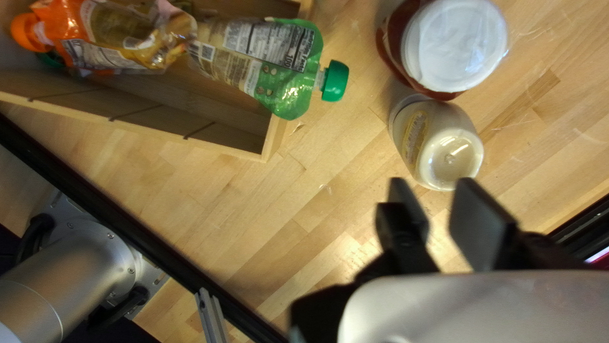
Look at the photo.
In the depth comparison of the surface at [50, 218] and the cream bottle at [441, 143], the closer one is the cream bottle at [441, 143].
